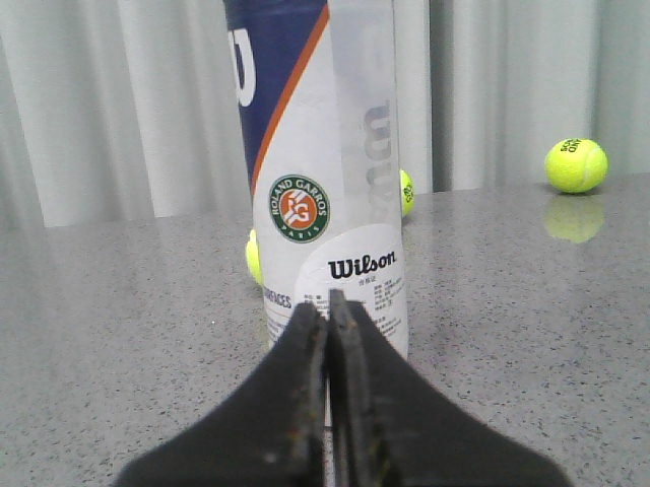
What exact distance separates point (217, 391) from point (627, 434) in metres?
0.206

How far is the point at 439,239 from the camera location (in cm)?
48.8

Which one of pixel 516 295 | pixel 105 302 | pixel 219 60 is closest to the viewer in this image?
pixel 516 295

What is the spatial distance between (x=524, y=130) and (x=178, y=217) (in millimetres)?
479

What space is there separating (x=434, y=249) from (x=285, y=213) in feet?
0.919

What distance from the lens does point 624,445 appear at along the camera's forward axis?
0.722 ft

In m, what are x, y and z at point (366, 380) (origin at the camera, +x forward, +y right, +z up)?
(0.081, 0.007, -0.026)

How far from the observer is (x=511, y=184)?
681mm

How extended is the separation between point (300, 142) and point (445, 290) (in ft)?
0.731

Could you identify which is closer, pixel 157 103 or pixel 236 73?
pixel 236 73

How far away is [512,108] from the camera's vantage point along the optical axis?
26.67 inches

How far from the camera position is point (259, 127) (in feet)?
0.680

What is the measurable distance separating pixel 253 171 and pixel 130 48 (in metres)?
0.460

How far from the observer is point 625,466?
0.687ft

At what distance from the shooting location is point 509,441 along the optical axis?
64 mm

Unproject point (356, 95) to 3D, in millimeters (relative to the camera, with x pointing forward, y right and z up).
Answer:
(199, 12, 50)

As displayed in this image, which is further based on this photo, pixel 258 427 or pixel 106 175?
pixel 106 175

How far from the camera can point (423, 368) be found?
0.288 meters

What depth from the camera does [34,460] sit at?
245 millimetres

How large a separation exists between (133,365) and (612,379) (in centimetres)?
27.9

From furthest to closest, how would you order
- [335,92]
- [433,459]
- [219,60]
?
[219,60], [335,92], [433,459]

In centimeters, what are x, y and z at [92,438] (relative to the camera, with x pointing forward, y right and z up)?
(25.6, -11.9, -11.1)

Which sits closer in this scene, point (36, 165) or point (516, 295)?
point (516, 295)
